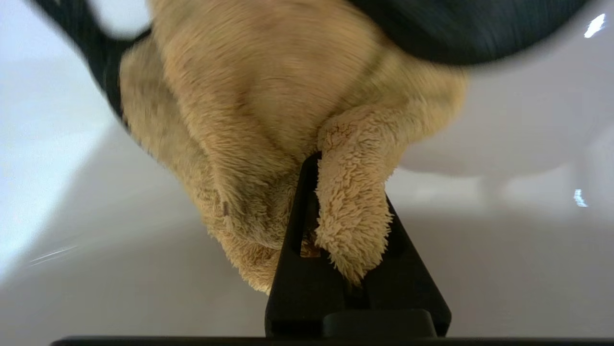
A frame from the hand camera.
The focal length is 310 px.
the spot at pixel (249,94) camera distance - 12 cm
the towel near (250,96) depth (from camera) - 12 cm
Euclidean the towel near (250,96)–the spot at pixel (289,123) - 2 cm
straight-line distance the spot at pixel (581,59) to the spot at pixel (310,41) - 13 cm
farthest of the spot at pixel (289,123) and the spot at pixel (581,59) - the spot at pixel (581,59)
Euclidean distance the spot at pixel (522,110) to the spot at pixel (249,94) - 13 cm
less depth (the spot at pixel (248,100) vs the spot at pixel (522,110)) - the spot at pixel (248,100)
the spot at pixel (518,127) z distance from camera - 16 cm
